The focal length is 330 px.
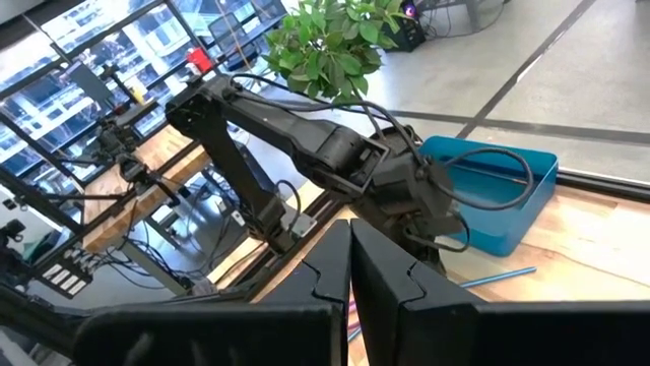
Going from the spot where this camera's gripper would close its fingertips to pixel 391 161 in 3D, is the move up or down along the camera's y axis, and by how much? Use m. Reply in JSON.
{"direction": "up", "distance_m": 0.039}

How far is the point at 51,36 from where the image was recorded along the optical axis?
11.081ft

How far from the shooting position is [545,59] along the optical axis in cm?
234.1

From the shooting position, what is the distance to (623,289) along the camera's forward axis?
0.41 meters

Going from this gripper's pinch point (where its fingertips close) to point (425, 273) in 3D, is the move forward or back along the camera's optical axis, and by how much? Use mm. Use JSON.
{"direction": "back", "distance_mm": 41}

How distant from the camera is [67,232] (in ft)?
5.06

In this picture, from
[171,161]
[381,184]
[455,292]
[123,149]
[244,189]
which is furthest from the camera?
[171,161]

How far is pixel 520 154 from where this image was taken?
56.8cm

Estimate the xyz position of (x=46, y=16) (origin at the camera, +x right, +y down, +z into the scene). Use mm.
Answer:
(-2854, -1672, 3354)

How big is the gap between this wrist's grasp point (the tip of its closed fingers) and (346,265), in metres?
0.04

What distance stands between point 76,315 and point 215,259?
5.347ft

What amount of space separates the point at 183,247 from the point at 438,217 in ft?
8.05

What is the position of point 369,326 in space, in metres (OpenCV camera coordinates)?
(0.011, 0.036, 0.081)

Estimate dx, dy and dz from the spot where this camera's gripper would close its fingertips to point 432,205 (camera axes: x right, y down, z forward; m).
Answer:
(0.111, 0.011, 0.258)

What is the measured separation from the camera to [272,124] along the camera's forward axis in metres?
0.41

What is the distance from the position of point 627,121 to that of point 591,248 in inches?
66.76

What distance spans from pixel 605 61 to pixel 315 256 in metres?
2.73

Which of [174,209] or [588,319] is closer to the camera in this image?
[588,319]

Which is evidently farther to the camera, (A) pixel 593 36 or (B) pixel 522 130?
(A) pixel 593 36

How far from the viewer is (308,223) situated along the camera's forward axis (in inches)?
29.66

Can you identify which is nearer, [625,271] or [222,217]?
[625,271]

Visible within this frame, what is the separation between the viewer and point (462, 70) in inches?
110.07

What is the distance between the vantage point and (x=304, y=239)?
29.08 inches

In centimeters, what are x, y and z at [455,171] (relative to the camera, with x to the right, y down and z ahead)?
(27.7, -1.7, 68.7)

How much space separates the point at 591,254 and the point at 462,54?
9.824ft

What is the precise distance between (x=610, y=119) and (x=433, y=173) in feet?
6.38

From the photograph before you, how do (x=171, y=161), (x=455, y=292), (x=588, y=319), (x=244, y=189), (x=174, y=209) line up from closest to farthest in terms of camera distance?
(x=588, y=319), (x=455, y=292), (x=244, y=189), (x=171, y=161), (x=174, y=209)
